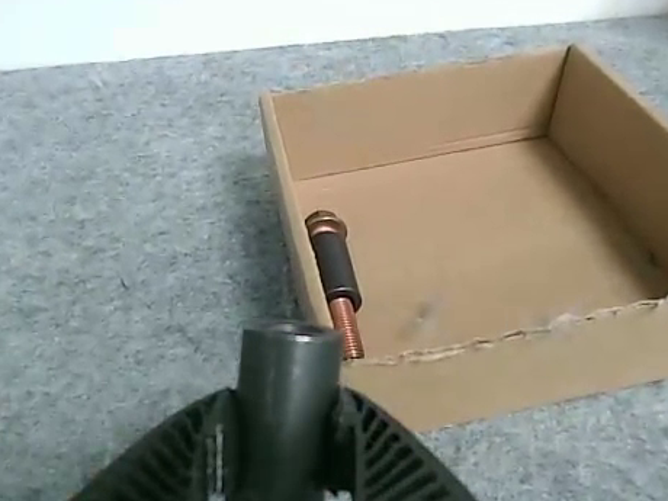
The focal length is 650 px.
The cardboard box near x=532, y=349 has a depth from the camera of 0.200m.
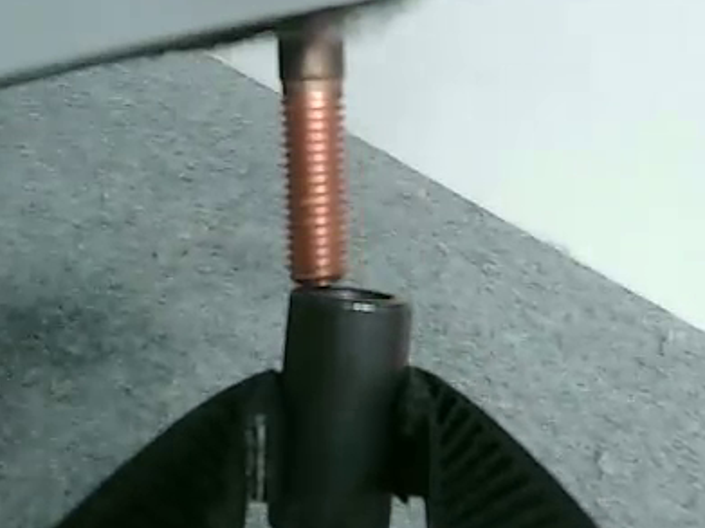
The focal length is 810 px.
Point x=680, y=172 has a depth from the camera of 0.451m.
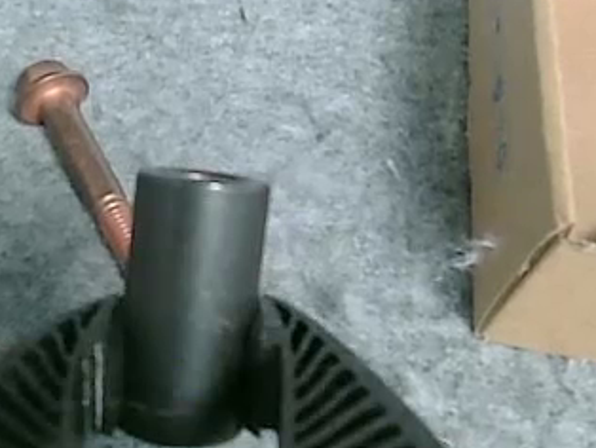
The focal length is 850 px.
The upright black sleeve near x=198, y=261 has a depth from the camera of 0.121m.
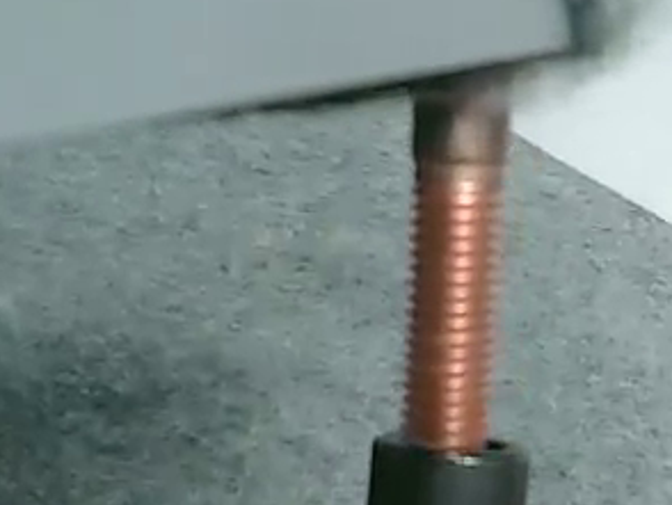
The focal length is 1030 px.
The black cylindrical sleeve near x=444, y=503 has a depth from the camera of 0.119m.
